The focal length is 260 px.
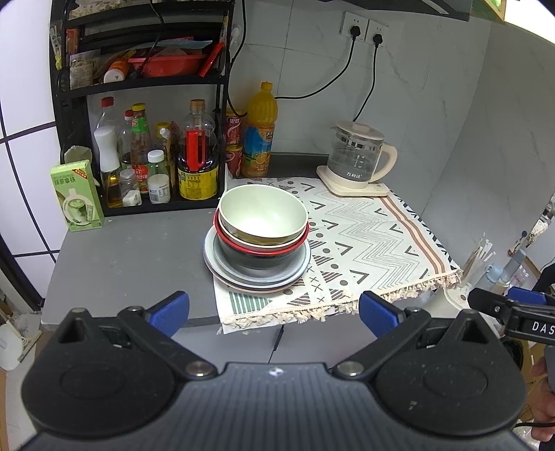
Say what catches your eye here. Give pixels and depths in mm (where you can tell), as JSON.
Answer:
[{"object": "glass kettle", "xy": [357, 160]}, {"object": "patterned cloth", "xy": [368, 239], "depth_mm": 632}, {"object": "orange juice bottle", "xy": [260, 132], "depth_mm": 672}, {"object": "green carton", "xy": [76, 196], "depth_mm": 449}, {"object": "pale green bowl", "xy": [264, 215], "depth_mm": 509}, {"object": "black rack", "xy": [139, 83], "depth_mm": 414}]

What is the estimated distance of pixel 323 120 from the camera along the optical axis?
0.803m

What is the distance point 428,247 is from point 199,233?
2.019ft

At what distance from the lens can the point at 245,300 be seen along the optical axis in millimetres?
447

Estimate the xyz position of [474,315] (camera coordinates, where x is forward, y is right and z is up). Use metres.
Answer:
(0.074, 0.077, -0.033)

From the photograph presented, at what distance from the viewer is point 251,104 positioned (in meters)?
0.640

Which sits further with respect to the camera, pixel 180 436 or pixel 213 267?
pixel 213 267

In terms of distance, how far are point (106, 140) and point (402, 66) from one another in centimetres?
96.2

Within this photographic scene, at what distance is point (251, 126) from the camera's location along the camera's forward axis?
0.672 m

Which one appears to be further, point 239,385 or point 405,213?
point 405,213

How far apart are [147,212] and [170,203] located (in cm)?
6.7

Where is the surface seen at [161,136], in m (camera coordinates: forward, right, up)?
(0.543, -0.270, 0.225)

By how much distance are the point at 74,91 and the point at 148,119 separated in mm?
253

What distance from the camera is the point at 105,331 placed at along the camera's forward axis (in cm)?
7.5

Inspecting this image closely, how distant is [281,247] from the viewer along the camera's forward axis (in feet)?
1.343

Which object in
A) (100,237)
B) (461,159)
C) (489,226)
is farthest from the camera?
(461,159)

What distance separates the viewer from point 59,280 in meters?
0.397

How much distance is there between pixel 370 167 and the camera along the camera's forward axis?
72.9 cm
